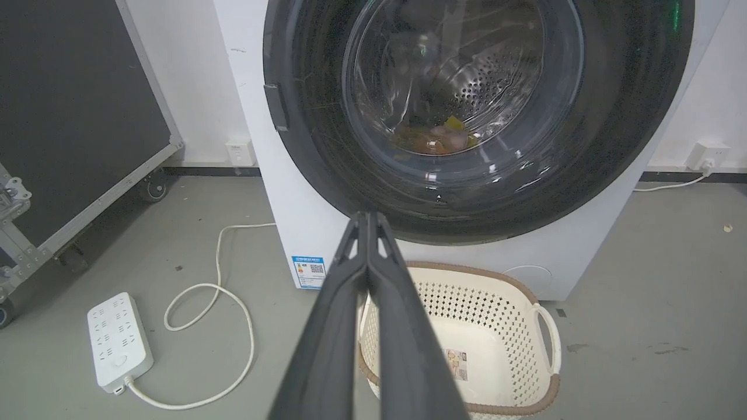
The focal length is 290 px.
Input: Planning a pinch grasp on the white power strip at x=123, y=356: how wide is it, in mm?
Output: 114 mm
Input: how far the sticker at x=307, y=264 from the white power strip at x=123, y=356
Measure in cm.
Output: 42.2 cm
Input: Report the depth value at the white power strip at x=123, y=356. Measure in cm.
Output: 56.4 cm
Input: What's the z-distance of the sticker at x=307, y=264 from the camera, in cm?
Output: 61.8 cm
